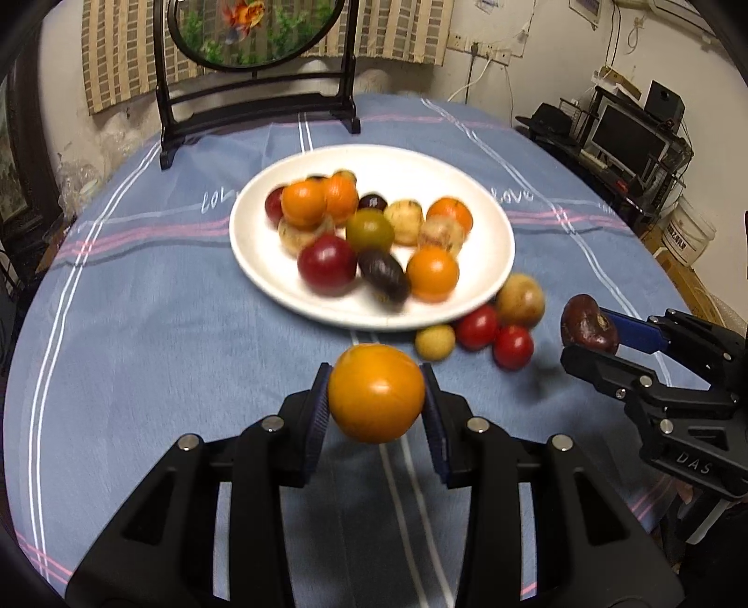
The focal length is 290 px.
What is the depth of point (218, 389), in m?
0.159
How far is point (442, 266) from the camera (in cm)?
19.3
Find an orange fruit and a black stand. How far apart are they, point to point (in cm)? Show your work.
Orange fruit: pixel (376, 393), depth ≈ 9.0 cm
Black stand: pixel (257, 106), depth ≈ 40.2 cm
Offset across the image ≈ 42.7 cm
Depth offset = 40.2 − 9.0 = 31.2 cm
Total distance = √(offset across the image² + depth offset²) = √(42.7² + 31.2²) = 52.9 cm
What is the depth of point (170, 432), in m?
0.134
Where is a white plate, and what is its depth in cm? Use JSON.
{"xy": [262, 261], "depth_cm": 21.5}
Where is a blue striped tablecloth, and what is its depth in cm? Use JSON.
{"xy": [163, 327], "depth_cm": 17.9}
